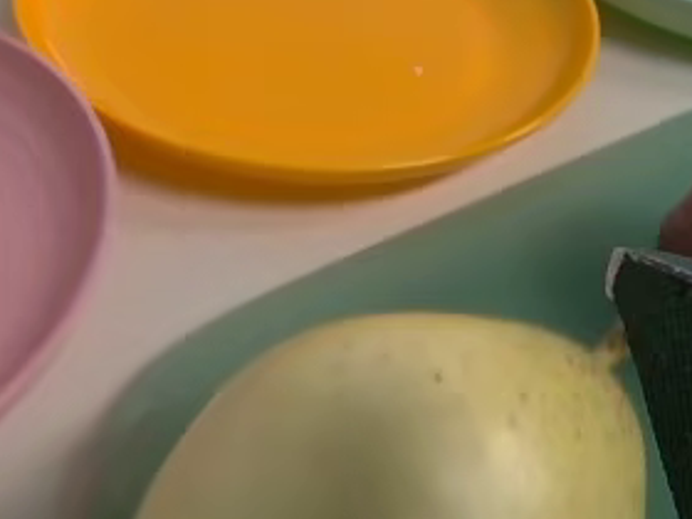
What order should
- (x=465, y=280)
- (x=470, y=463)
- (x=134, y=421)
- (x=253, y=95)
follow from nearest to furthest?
(x=470, y=463) → (x=134, y=421) → (x=465, y=280) → (x=253, y=95)

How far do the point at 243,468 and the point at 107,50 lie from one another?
209mm

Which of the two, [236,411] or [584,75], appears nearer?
[236,411]

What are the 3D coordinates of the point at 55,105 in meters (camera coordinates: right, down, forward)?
(-0.083, -0.044, 0.271)

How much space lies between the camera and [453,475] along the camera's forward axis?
0.450ft

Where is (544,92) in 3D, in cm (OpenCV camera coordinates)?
(6.1, -5.3, 31.9)

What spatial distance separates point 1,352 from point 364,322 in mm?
103

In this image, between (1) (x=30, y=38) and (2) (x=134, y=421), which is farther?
(1) (x=30, y=38)

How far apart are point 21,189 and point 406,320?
144 mm

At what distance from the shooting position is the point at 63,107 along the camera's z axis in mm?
270

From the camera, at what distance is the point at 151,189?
10.92 inches

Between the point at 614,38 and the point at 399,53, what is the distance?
0.270ft

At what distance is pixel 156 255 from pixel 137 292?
1.5 cm

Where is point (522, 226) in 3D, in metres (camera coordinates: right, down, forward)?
(0.048, -0.010, 0.281)

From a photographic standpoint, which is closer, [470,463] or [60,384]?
[470,463]

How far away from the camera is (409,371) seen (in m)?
0.146

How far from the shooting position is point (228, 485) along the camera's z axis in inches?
5.71

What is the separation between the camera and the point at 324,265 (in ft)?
0.853

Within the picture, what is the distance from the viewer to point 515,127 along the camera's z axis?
0.965 feet

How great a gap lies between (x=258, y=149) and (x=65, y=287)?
3.22 inches

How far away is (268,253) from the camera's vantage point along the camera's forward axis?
26.3cm

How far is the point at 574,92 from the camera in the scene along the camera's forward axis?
0.308 metres

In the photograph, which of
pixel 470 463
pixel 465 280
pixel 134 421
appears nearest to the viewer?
pixel 470 463
